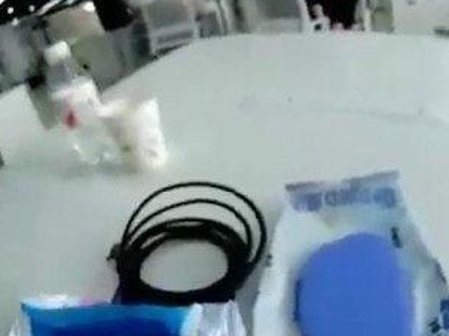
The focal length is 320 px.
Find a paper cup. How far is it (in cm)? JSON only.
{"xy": [133, 121], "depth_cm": 32.7}
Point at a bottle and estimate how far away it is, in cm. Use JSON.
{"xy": [73, 91], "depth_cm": 35.3}
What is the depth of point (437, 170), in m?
0.24
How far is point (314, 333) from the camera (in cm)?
15.9
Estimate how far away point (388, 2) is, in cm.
187.0
